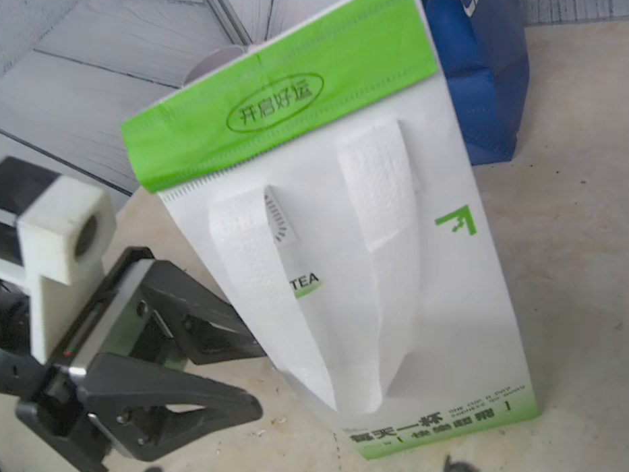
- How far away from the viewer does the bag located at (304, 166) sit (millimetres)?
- approximately 163 millimetres
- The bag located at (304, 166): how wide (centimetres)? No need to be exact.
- approximately 11 centimetres
